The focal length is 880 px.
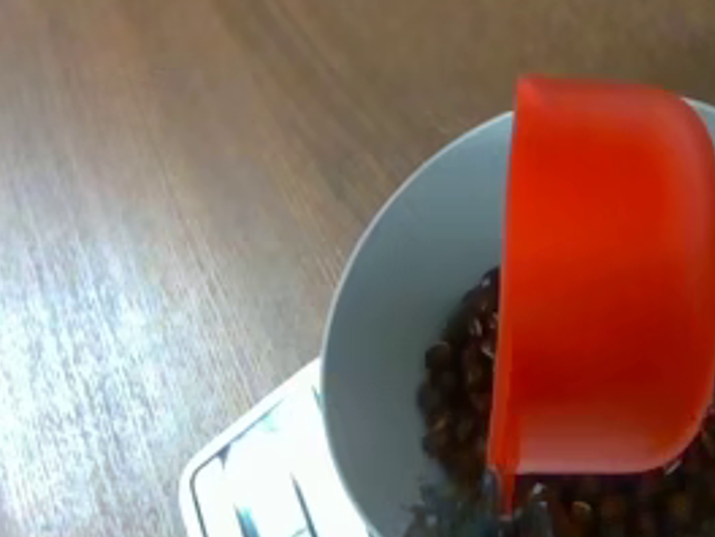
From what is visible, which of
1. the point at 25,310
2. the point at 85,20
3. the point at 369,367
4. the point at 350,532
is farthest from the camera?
the point at 85,20

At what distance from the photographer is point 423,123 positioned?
0.347m

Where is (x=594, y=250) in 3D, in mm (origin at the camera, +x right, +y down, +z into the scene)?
(27, -2, 96)

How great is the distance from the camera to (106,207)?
1.371 feet

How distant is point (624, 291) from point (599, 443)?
19 mm

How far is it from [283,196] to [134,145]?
99 millimetres

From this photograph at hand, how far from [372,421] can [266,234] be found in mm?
162

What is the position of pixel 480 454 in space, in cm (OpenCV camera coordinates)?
(3.1, 4.6, 22.1)

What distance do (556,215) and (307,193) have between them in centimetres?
26.8

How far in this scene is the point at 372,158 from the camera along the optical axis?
0.352 m

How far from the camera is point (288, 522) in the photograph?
0.278 m

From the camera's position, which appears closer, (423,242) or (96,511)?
(423,242)

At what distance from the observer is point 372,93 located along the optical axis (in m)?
0.369

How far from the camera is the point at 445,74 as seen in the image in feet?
1.160

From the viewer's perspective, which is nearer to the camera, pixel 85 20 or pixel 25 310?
pixel 25 310

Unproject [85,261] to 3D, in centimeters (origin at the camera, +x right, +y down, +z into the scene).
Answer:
(-11.6, -0.4, 40.8)

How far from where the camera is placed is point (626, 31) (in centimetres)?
31.8

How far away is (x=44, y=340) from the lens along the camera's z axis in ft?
1.304

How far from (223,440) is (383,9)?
0.198 meters

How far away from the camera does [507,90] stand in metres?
0.333

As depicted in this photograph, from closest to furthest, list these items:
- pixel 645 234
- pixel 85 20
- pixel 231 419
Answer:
1. pixel 645 234
2. pixel 231 419
3. pixel 85 20

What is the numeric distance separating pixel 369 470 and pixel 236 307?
0.160 metres

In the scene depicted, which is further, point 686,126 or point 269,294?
point 269,294
